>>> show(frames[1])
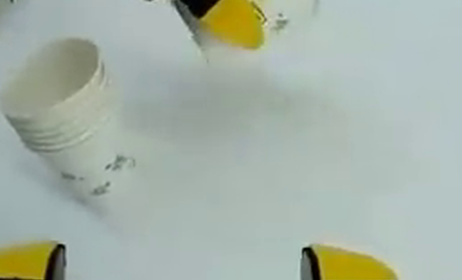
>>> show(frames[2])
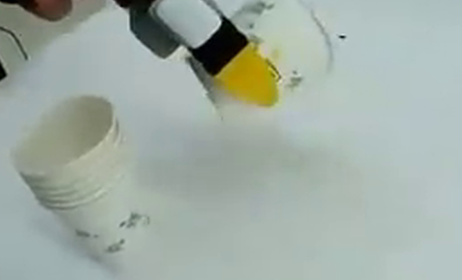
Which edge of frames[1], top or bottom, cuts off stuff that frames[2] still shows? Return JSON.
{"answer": "top"}
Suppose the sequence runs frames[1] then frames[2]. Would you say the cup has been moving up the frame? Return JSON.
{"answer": "no"}
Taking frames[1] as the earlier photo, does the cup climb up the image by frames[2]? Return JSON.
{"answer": "no"}
